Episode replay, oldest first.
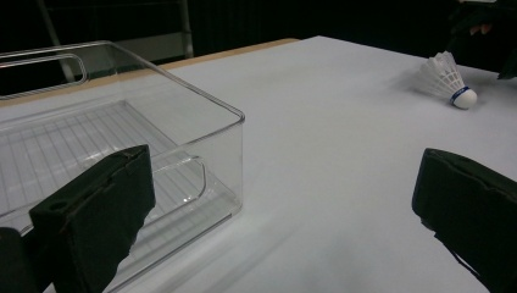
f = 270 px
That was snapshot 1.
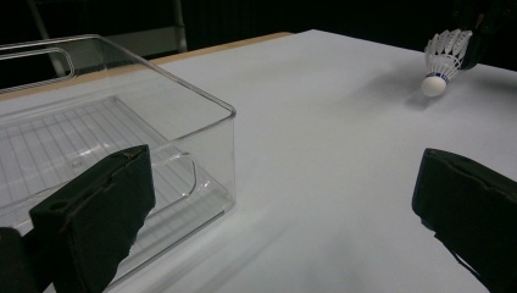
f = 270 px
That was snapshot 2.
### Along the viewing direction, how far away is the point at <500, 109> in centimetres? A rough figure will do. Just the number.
35

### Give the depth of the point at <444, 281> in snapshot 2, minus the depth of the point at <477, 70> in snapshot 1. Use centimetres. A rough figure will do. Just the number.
-35

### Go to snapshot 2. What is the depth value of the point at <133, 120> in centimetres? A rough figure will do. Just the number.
30

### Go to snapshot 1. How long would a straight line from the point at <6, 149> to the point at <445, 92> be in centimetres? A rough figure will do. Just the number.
53

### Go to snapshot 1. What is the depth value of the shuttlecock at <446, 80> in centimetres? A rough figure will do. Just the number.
36

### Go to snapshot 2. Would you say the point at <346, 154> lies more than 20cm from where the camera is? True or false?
true

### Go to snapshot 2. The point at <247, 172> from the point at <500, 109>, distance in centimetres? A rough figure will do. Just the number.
36

